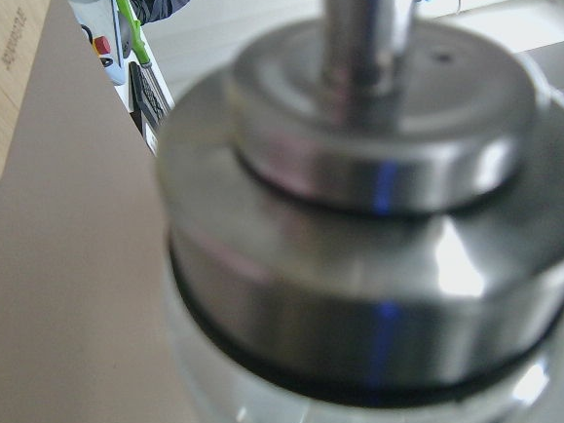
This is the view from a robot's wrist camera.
What's the z-distance of the surface at (252, 132) from the camera (inches)? Digits only. -> 9.1
The surface at (13, 196) is less than 7 in from camera, true? -> No.
Would you say the surface at (228, 69) is behind the surface at (404, 150), depth-wise, from the camera's view? -> Yes.
which is deeper the surface at (57, 250) or the surface at (445, 127) -> surface at (57, 250)
How much distance separates the camera from the surface at (502, 390) (inches)? Digits only. -> 10.1
